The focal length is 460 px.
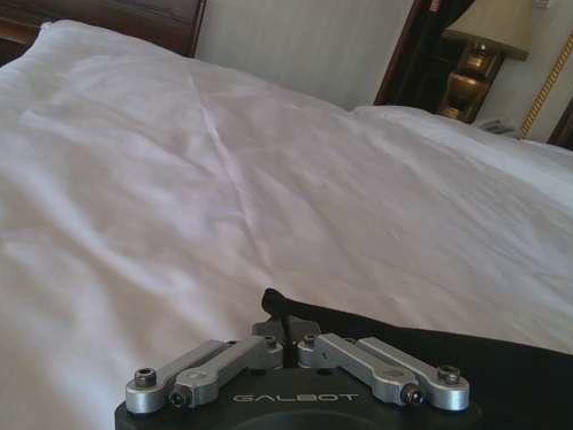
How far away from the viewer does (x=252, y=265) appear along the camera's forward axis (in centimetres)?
31.1

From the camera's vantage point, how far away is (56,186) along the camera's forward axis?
332 millimetres

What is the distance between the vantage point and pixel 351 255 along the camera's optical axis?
39.3 centimetres

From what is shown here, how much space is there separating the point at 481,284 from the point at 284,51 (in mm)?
3245

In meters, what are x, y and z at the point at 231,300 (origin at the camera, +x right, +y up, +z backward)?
(-0.032, -0.050, -0.262)

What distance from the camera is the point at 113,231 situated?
298 mm

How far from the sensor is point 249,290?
0.279m

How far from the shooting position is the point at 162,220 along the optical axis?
1.105 feet

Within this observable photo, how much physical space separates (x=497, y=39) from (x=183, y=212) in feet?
7.745

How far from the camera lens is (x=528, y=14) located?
2289 millimetres

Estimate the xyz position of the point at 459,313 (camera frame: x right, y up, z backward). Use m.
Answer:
(0.138, -0.079, -0.368)

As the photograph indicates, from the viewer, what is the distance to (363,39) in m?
3.558

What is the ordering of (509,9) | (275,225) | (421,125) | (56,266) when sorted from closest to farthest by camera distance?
(56,266)
(275,225)
(421,125)
(509,9)

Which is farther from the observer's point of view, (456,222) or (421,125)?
(421,125)

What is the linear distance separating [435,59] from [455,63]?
14.6 centimetres

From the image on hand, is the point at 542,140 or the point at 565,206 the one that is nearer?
the point at 565,206

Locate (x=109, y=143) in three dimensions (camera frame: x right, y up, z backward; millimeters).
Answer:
(-177, 72, -447)

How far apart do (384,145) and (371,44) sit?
2.941 m

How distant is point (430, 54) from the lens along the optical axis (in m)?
3.544

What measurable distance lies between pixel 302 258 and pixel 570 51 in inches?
96.62

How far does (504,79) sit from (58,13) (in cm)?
251.0

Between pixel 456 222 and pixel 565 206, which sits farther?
pixel 565 206

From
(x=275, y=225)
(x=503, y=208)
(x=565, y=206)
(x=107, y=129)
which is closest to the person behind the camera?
(x=275, y=225)
